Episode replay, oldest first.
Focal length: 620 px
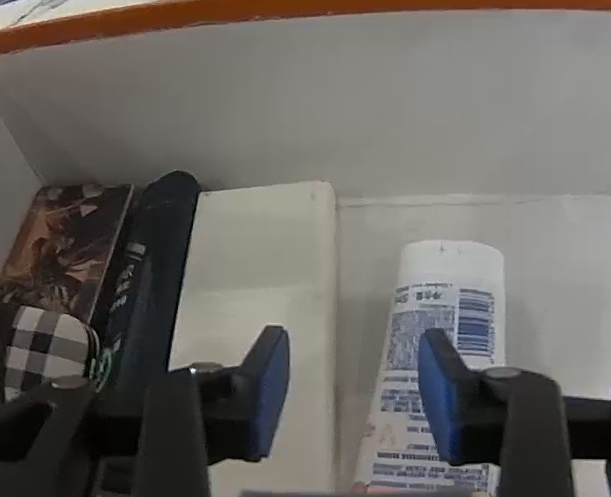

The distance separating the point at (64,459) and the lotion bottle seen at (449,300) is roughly 17.4 cm.
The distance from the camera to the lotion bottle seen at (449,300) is 22.5 cm.
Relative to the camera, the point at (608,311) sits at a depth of 23.6 cm.
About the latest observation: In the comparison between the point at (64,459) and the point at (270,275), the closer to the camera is the point at (64,459).
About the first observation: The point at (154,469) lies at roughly 7.1 cm from the camera.
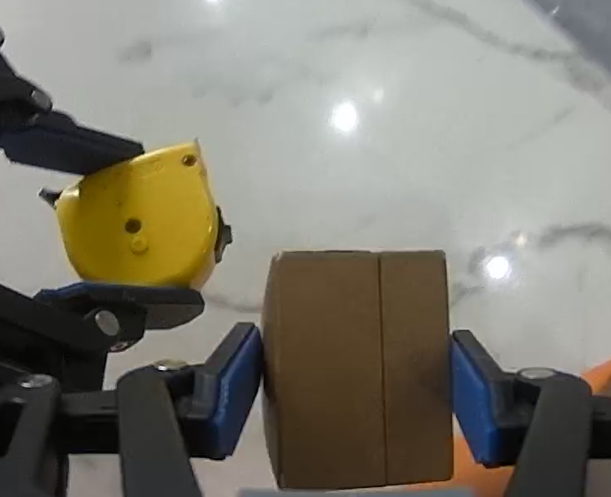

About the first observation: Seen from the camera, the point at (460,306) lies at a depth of 22.3 cm.
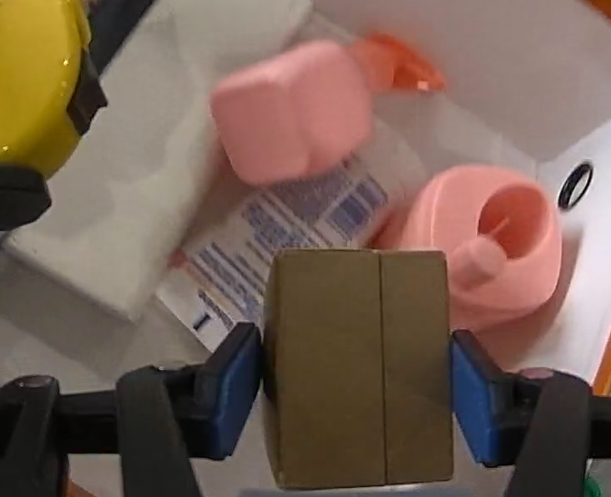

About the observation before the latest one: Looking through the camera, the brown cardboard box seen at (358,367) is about 12.4 cm away.
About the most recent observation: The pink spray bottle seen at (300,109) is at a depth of 20.7 cm.
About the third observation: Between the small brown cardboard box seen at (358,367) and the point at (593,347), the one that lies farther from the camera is the point at (593,347).
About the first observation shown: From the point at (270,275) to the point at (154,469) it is 17.3 cm.
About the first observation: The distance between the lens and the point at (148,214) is 27.0 cm.
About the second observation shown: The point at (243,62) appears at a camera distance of 36.1 cm.
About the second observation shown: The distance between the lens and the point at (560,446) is 7.3 cm.
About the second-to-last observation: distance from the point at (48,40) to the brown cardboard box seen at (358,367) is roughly 30.5 cm
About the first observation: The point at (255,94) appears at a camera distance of 24.5 cm.
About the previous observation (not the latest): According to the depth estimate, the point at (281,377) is 12.4 cm from the camera.
